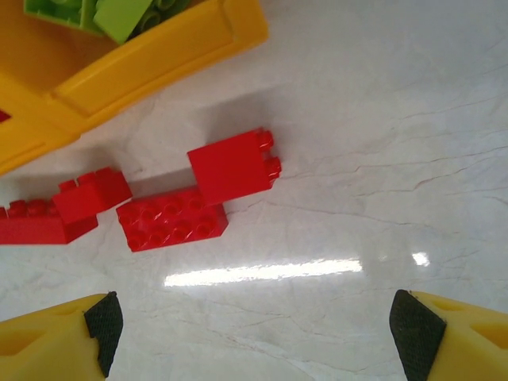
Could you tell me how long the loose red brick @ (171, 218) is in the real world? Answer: ~0.066 meters
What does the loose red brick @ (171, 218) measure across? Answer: ~0.032 meters
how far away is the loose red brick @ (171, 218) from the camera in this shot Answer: ~0.191 meters
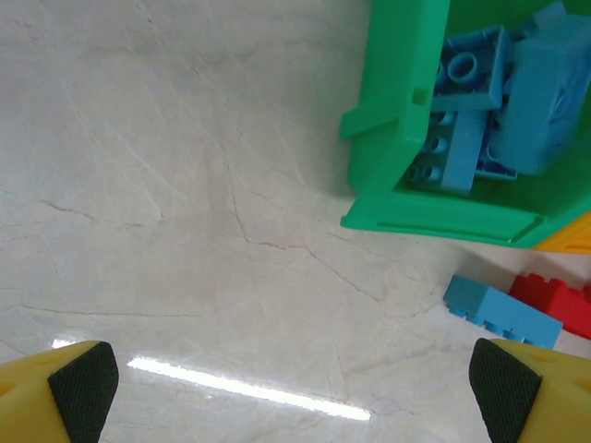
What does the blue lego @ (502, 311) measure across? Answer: ~0.024 meters
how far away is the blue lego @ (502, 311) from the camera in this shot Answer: ~0.212 meters
